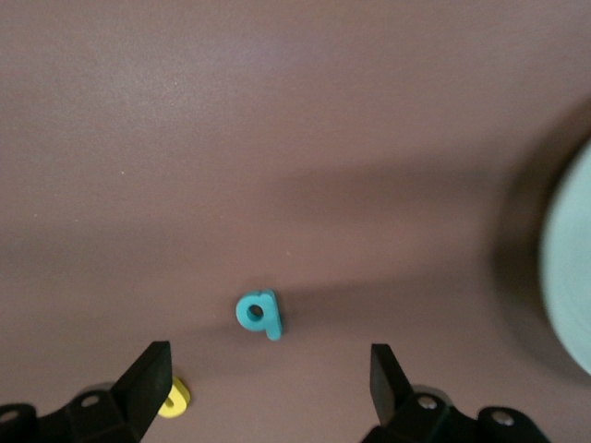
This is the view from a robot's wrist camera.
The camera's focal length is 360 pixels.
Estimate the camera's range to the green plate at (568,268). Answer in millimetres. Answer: Close to 204 mm.
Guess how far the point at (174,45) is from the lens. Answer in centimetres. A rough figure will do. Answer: Looks like 19 cm.
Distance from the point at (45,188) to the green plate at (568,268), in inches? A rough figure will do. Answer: The distance is about 12 in.
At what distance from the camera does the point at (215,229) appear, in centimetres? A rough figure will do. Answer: It's 22 cm away.
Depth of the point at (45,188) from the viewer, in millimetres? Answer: The depth is 214 mm.
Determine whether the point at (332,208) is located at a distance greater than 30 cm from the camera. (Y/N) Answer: N
